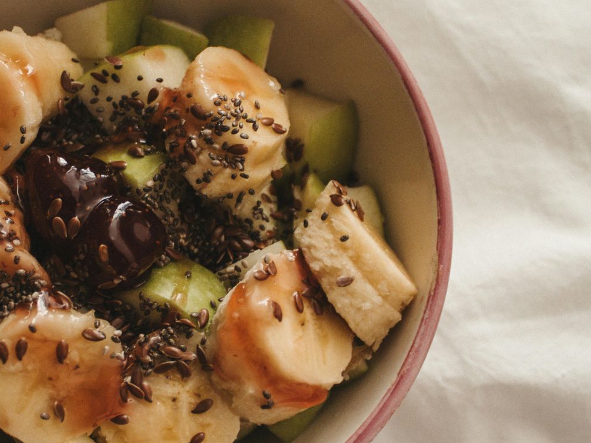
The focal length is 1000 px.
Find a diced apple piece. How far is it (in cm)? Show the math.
Pixel: (132, 81)
Endpoints: (87, 107), (184, 53)
Size in pixels = √((184 − 87)² + (107 − 53)²) = 111 px
Physical size ≈ 2.6 cm
Depth = focal length × physical size / size in pixels = 1000 × 2.6 / 111 = 23.4 cm
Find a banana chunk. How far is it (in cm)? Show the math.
Pixel: (277, 341)
Endpoints: (272, 423), (286, 250)
Size in pixels = √((286 − 272)² + (423 − 250)²) = 174 px
Physical size ≈ 3.9 cm
Depth = focal length × physical size / size in pixels = 1000 × 3.9 / 174 = 22.4 cm
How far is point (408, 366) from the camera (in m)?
0.23
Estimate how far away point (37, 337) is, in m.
0.21
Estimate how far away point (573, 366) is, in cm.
29.4
